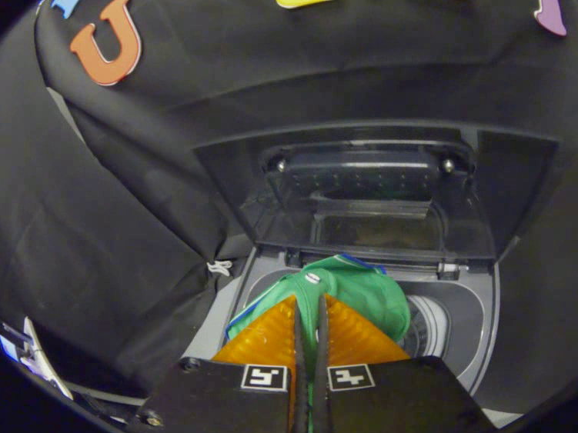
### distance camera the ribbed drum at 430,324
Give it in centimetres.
about 25.9 cm

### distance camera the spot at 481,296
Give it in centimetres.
about 24.3 cm

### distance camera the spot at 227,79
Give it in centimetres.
about 45.6 cm

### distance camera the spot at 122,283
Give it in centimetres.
about 87.3 cm

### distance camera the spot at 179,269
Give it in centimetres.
about 108.5 cm

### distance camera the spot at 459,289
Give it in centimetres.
about 26.4 cm

